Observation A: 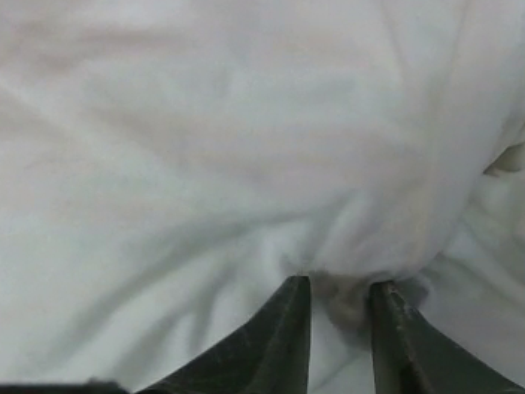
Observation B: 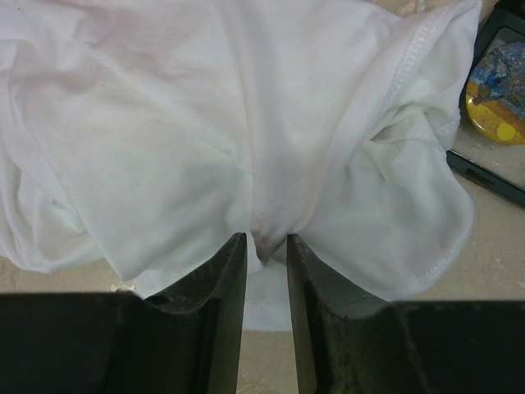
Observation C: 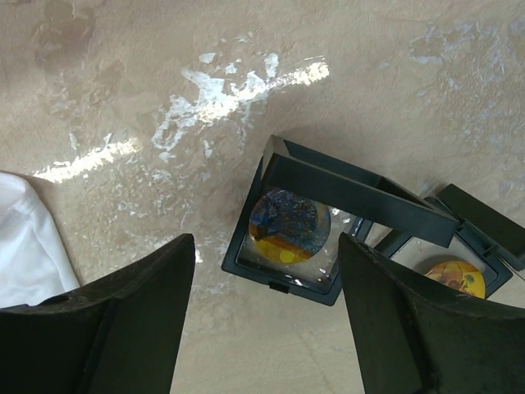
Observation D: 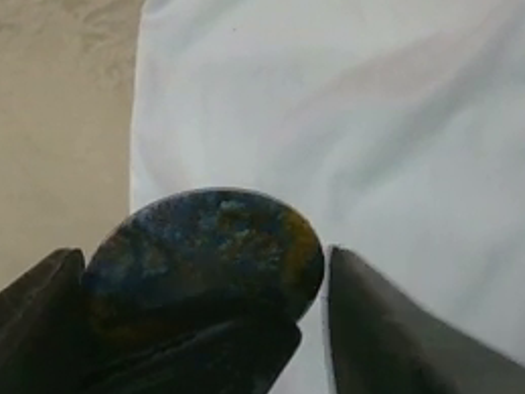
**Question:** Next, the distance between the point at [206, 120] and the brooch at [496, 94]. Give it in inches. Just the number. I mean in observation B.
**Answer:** 5.0

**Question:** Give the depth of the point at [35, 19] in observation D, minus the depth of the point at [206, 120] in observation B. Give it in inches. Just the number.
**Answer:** 11.8

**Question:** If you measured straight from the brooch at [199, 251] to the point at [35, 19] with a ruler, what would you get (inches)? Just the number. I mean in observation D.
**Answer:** 13.7

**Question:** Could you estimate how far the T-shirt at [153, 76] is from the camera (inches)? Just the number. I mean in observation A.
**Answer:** 5.5

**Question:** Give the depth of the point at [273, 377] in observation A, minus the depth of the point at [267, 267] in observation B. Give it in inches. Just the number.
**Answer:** -3.6

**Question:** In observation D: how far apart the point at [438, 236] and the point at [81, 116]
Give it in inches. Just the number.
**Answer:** 8.4

